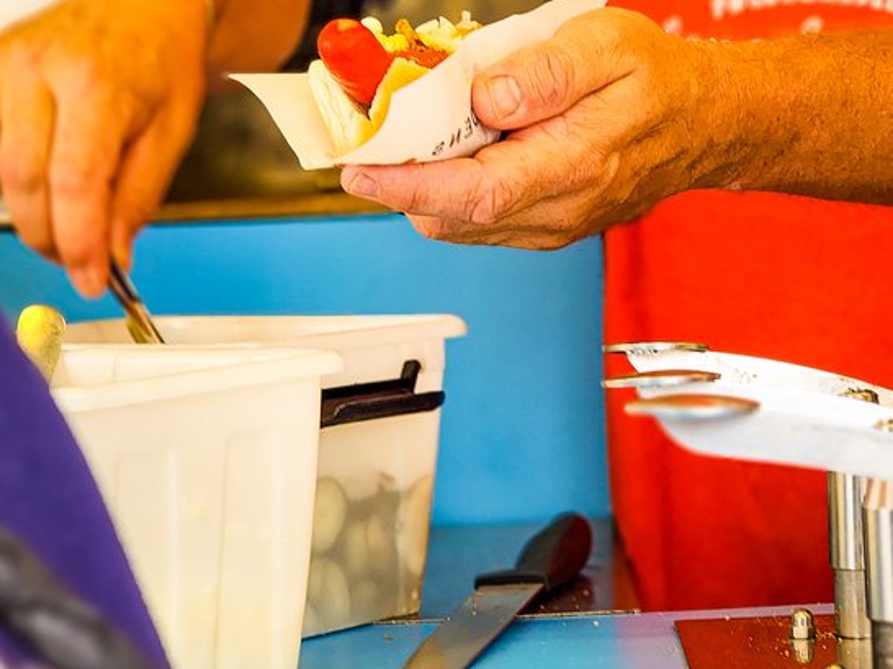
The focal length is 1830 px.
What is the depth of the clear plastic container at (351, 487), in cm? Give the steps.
Endpoints: (311, 316), (311, 636)
True span: about 22.4 cm
Apparent span = 636 - 316 = 320 px
Distance = focal length * true span / apparent span = 1830 * 22.4 / 320 = 128.1 cm
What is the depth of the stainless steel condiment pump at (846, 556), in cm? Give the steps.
Endpoints: (846, 476), (850, 639)
True span: about 9.5 cm
Apparent span = sqrt((850 - 846)^2 + (639 - 476)^2) = 163 px
Distance = focal length * true span / apparent span = 1830 * 9.5 / 163 = 106.7 cm
